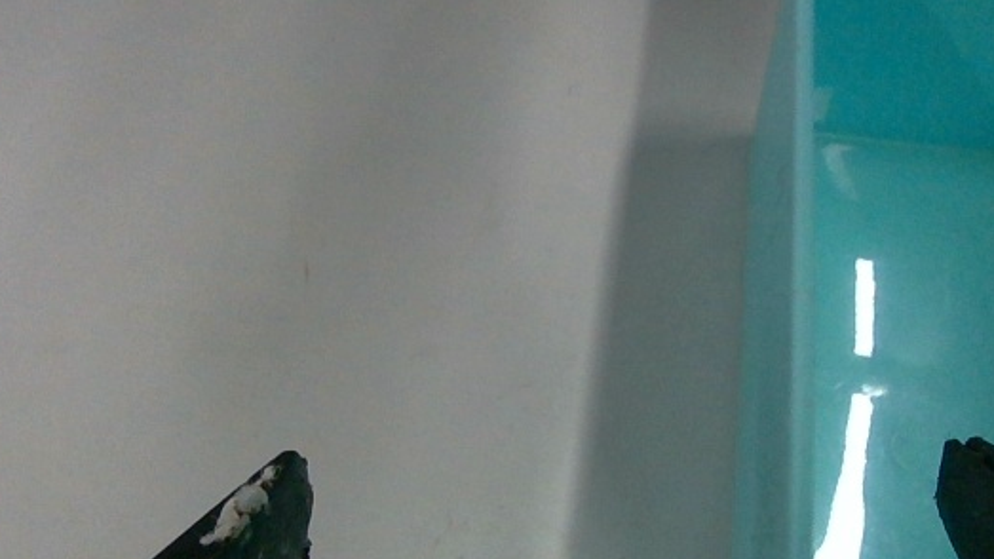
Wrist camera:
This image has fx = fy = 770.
[request] What's the approach-axis offset to the turquoise bin from the fingertips?
A. 11 inches B. 6 inches
[reply] B.
[request] Which way should the end effector shift to line up with the turquoise bin, left or right?
A. left B. right
[reply] B.
